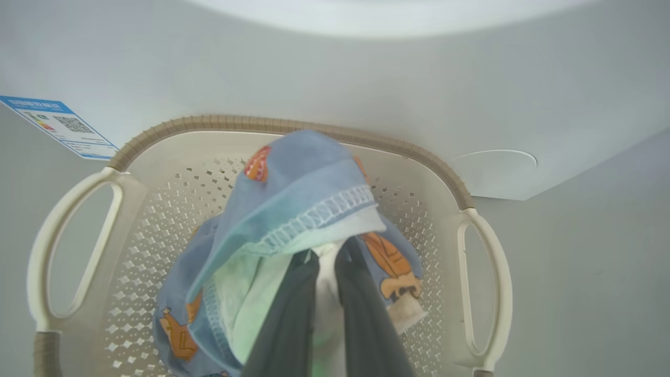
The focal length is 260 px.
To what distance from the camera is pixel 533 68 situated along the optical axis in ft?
0.492

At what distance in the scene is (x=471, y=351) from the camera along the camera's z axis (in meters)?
0.153

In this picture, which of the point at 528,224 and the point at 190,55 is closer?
the point at 190,55

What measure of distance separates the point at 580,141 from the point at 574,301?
0.696ft

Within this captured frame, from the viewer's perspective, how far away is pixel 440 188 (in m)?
0.198

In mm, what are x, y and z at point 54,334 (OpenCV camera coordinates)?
(-170, 93, 148)

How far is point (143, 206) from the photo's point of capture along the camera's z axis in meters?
0.217

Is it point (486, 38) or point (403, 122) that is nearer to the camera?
point (486, 38)

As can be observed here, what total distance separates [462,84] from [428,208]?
3.84 inches

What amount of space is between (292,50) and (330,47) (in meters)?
0.022

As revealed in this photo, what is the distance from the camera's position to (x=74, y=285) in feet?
0.856

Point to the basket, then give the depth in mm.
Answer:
[288,124], 207 mm

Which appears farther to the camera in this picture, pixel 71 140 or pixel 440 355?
pixel 71 140

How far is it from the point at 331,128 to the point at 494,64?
0.381 feet

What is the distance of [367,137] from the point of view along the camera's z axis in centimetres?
21.0

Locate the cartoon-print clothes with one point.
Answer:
[303, 184]

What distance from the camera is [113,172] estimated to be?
0.614 feet

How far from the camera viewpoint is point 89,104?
0.651 feet

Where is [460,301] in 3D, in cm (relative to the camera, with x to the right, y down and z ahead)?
(8.6, 8.0, 17.2)
